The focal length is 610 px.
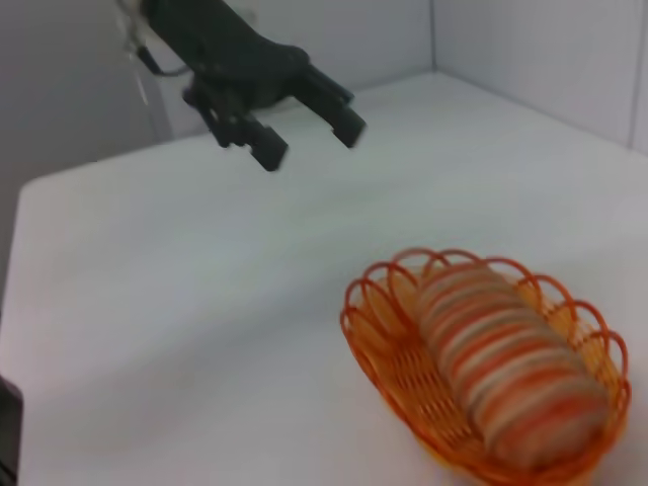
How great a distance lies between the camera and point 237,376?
15.96 inches

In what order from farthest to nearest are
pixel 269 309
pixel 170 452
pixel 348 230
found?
pixel 348 230 > pixel 269 309 > pixel 170 452

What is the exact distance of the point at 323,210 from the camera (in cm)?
59.1

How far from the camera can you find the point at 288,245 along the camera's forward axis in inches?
21.42

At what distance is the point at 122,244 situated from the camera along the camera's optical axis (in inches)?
23.47

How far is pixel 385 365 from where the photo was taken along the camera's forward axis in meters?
0.363

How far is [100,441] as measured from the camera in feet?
1.227

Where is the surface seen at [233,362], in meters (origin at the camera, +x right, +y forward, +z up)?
(-0.066, 0.417, -0.080)

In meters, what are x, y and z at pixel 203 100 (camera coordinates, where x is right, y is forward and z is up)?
(-0.080, 0.386, 0.090)

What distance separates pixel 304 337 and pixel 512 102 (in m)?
0.470

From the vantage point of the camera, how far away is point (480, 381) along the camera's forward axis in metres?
0.299

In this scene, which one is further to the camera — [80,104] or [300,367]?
[80,104]

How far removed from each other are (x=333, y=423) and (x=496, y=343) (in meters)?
0.109

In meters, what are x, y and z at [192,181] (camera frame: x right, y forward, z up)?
(-0.157, 0.703, 0.072)

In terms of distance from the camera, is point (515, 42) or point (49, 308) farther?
point (515, 42)

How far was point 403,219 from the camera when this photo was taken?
0.551 metres

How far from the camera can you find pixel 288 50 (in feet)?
1.249

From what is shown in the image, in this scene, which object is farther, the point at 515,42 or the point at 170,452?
the point at 515,42

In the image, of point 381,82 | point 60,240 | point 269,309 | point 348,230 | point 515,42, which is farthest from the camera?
point 381,82

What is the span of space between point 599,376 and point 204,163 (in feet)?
1.803

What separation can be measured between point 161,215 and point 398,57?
44.7 cm

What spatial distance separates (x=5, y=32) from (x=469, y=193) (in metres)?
0.710

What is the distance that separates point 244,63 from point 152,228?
28.9cm
